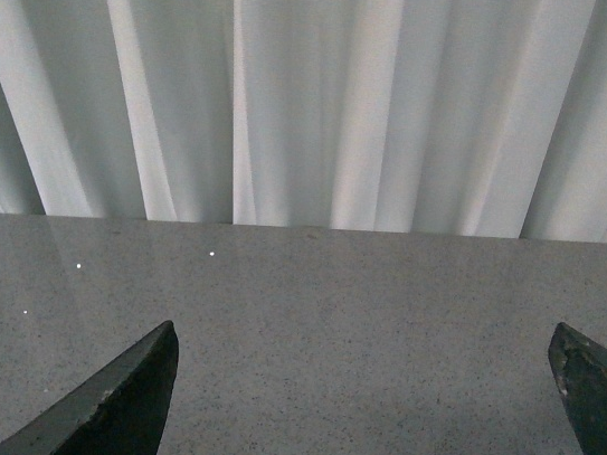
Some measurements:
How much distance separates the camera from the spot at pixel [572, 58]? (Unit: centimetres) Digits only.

52.4

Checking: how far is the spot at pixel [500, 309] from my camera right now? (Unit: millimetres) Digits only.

517

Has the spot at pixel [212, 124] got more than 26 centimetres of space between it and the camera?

yes

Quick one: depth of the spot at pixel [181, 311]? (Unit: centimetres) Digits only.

51.5

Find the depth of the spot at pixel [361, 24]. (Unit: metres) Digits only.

0.537

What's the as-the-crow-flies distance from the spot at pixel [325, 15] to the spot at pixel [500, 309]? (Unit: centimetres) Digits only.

41.3

